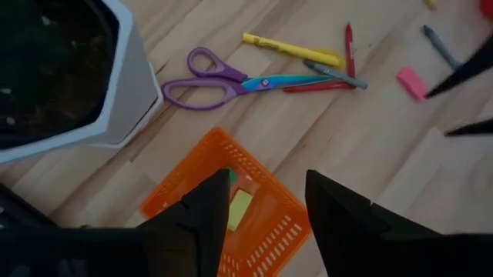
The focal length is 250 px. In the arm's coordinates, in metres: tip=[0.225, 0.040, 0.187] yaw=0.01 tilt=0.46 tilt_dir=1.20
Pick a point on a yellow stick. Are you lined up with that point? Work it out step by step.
Yellow stick: pixel (293, 50)
Going straight down, the gripper lands at: (226, 169)
Offset right in the image ≈ 0.080 m
Offset up in the image ≈ 0.148 m
Image right, in the arm's axes = (cos(yaw), sin(yaw)) = (cos(0.01), sin(0.01)) = (1.000, 0.010)
Image up, in the arm's axes = (-sin(yaw), cos(yaw)) = (-0.010, 1.000)
Move = offset right * image right + offset up * image up = 0.080 * (1.000, 0.010) + 0.148 * (-0.010, 1.000) = (0.079, 0.149) m
Goal = tip + move = (0.225, 0.040) + (0.079, 0.149) = (0.304, 0.189) m
Distance to move = sqrt(0.079^2 + 0.149^2) = 0.169 m
Lined up (within 0.02 m)? 0.169 >= 0.02, so no
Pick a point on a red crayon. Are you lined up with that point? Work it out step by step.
Red crayon: pixel (350, 42)
Going straight down, the gripper lands at: (226, 169)
Offset right in the image ≈ 0.162 m
Offset up in the image ≈ 0.166 m
Image right, in the arm's axes = (cos(yaw), sin(yaw)) = (cos(0.01), sin(0.01)) = (1.000, 0.010)
Image up, in the arm's axes = (-sin(yaw), cos(yaw)) = (-0.010, 1.000)
Move = offset right * image right + offset up * image up = 0.162 * (1.000, 0.010) + 0.166 * (-0.010, 1.000) = (0.160, 0.168) m
Goal = tip + move = (0.225, 0.040) + (0.160, 0.168) = (0.385, 0.208) m
Distance to move = sqrt(0.160^2 + 0.168^2) = 0.232 m
Lined up (within 0.02 m)? 0.232 >= 0.02, so no
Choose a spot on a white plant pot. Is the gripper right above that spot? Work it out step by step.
White plant pot: pixel (69, 77)
Going straight down, the gripper lands at: (226, 169)
Offset right in the image ≈ -0.120 m
Offset up in the image ≈ 0.067 m
Image right, in the arm's axes = (cos(yaw), sin(yaw)) = (cos(0.01), sin(0.01)) = (1.000, 0.010)
Image up, in the arm's axes = (-sin(yaw), cos(yaw)) = (-0.010, 1.000)
Move = offset right * image right + offset up * image up = -0.120 * (1.000, 0.010) + 0.067 * (-0.010, 1.000) = (-0.121, 0.066) m
Goal = tip + move = (0.225, 0.040) + (-0.121, 0.066) = (0.104, 0.106) m
Distance to move = sqrt((-0.121)^2 + 0.066^2) = 0.138 m
Lined up (within 0.02 m)? 0.138 >= 0.02, so no
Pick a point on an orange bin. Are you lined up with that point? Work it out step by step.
Orange bin: pixel (266, 218)
Going straight down, the gripper lands at: (226, 169)
Offset right in the image ≈ 0.049 m
Offset up in the image ≈ -0.062 m
Image right, in the arm's axes = (cos(yaw), sin(yaw)) = (cos(0.01), sin(0.01)) = (1.000, 0.010)
Image up, in the arm's axes = (-sin(yaw), cos(yaw)) = (-0.010, 1.000)
Move = offset right * image right + offset up * image up = 0.049 * (1.000, 0.010) + (-0.062) * (-0.010, 1.000) = (0.050, -0.062) m
Goal = tip + move = (0.225, 0.040) + (0.050, -0.062) = (0.275, -0.022) m
Distance to move = sqrt(0.050^2 + (-0.062)^2) = 0.080 m
Lined up (within 0.02 m)? 0.080 >= 0.02, so no
